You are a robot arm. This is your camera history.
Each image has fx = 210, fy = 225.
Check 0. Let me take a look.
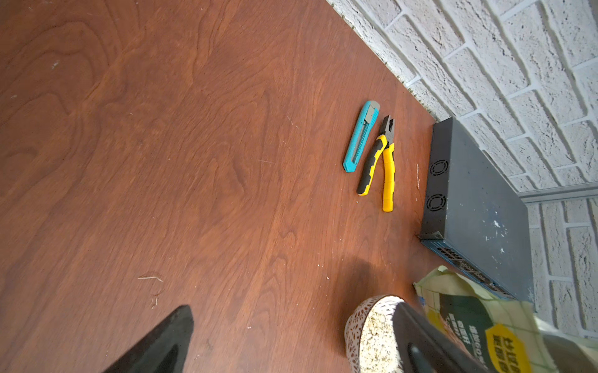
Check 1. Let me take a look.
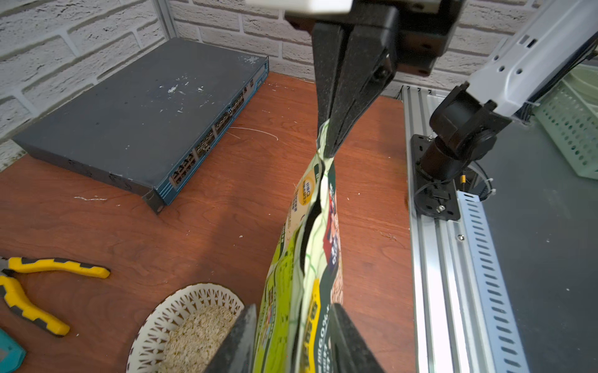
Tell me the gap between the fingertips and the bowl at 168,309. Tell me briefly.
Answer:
Around 8.2 inches to the bowl at 168,309.
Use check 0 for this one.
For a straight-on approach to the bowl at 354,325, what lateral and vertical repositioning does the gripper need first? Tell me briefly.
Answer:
2.8 inches right and 6.2 inches down.
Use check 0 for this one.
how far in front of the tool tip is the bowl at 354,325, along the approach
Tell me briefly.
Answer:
Looks like 3.7 inches.
